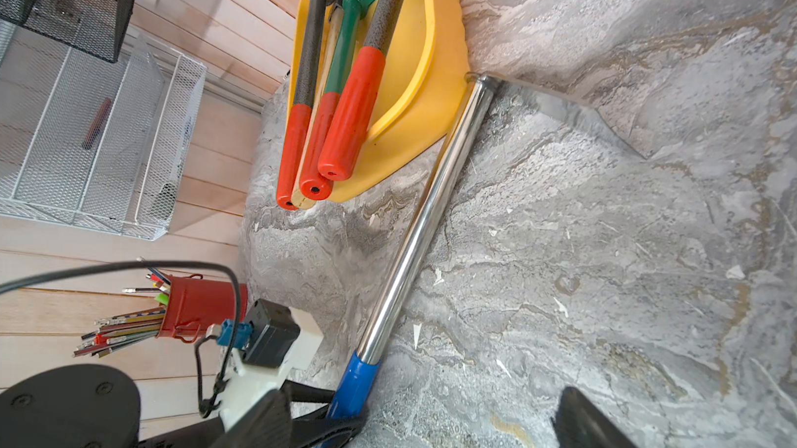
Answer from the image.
Ignoring left-right and up-down, how far ahead of the fingers along the gripper's pointing direction is the blue-handled steel rod?
[A] 35.7 cm
[B] 22.2 cm
[C] 8.6 cm
[D] 13.9 cm
Answer:
D
To center the gripper on the blue-handled steel rod, go left or right?
[A] right
[B] left
Answer:
B
